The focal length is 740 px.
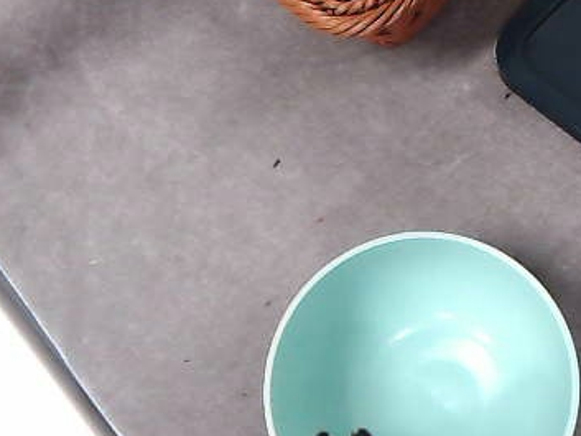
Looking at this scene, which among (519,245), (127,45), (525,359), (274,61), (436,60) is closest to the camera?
(525,359)

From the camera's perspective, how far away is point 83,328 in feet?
1.310

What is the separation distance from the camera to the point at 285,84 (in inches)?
16.25

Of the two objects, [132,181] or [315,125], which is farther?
[132,181]

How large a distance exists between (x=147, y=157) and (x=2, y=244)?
0.325ft

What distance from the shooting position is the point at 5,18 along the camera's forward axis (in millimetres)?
510

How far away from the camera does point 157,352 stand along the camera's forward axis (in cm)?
37.8

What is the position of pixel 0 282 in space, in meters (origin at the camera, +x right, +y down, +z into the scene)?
(-0.164, 0.037, 0.433)

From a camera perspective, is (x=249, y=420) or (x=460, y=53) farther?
(x=460, y=53)

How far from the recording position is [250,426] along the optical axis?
1.135 ft

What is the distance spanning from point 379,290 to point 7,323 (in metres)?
0.214

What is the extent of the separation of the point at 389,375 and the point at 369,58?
0.171 m

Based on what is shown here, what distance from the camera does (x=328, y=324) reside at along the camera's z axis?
32.8cm

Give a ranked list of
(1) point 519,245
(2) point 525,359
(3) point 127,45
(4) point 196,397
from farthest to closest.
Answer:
(3) point 127,45 → (4) point 196,397 → (1) point 519,245 → (2) point 525,359

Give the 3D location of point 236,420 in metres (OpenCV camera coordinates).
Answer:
(-0.026, 0.097, 0.350)

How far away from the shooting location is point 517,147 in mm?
352

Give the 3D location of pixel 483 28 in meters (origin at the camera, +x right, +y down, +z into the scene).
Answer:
(0.098, -0.096, 0.382)

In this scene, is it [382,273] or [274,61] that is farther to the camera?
[274,61]

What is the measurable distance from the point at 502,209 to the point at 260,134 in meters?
0.137

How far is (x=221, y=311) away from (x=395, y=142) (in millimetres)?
123

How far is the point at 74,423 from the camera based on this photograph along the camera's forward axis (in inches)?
14.79

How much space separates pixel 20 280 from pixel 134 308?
0.252 ft

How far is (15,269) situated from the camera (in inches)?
16.91
